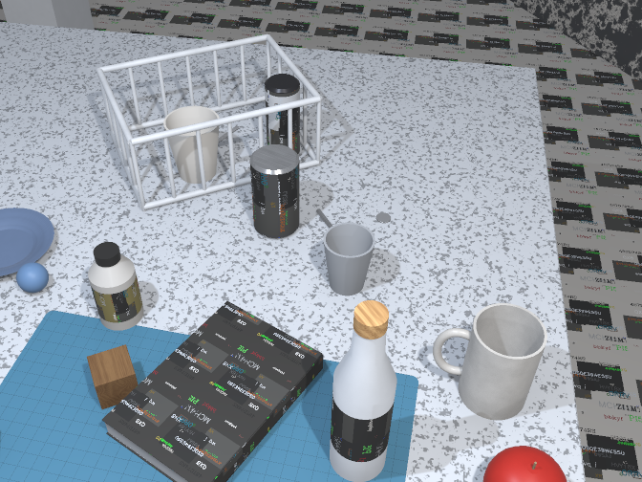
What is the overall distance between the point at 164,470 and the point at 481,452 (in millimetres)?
339

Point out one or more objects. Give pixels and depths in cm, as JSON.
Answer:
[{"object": "can", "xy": [275, 190], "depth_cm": 97.1}, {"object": "ball", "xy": [32, 277], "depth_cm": 92.4}]

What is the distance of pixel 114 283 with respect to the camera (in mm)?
853

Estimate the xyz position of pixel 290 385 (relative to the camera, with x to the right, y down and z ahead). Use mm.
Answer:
(-34, 162, 817)

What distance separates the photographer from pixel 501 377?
2.528 ft

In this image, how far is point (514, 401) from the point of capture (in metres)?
0.801

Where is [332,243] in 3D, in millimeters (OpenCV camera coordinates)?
(15, 3, 949)

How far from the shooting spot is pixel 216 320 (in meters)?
0.884

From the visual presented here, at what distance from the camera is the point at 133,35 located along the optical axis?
4.826 ft

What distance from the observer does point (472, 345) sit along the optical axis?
783 mm

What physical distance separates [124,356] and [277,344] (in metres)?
0.175

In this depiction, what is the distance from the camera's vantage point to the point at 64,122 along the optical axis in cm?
123.9

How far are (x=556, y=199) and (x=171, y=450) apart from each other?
209.7 cm

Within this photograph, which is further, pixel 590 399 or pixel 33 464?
pixel 590 399

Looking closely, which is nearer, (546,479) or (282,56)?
(546,479)

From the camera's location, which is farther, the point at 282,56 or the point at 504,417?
the point at 282,56

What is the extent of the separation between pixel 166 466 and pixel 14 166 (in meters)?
0.626

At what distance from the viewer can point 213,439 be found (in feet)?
2.509
